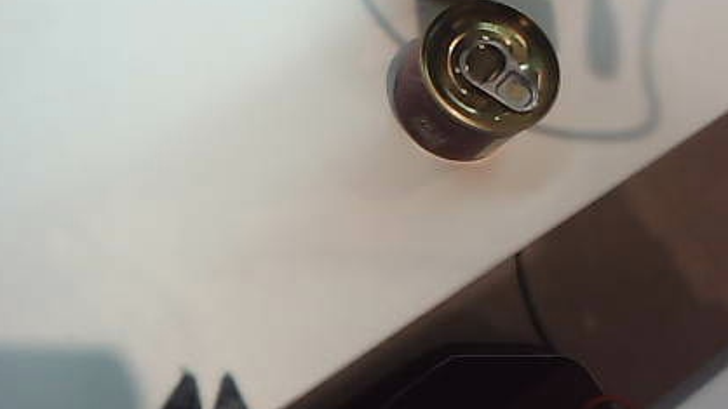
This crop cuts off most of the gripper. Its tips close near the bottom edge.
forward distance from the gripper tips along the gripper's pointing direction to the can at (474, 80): 19 centimeters
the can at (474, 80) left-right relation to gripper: right
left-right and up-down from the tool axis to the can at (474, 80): 8 centimeters right, 6 centimeters down
